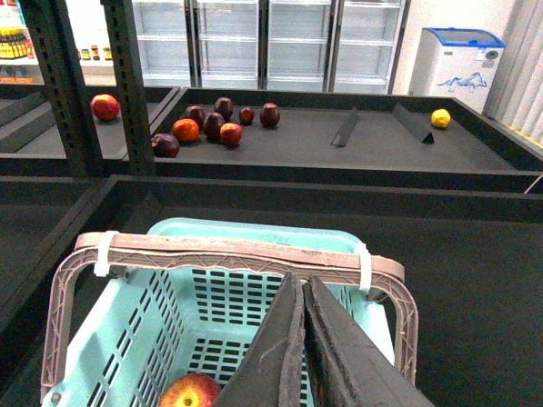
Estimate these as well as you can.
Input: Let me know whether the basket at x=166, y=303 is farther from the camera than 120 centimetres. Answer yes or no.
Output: no
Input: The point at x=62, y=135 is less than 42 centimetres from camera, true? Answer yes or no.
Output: no
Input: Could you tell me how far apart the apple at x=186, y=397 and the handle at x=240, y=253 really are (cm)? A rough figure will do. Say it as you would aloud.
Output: twenty-one centimetres
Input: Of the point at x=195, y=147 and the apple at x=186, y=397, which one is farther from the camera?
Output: the point at x=195, y=147
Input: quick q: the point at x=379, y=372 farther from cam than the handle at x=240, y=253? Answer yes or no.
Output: no
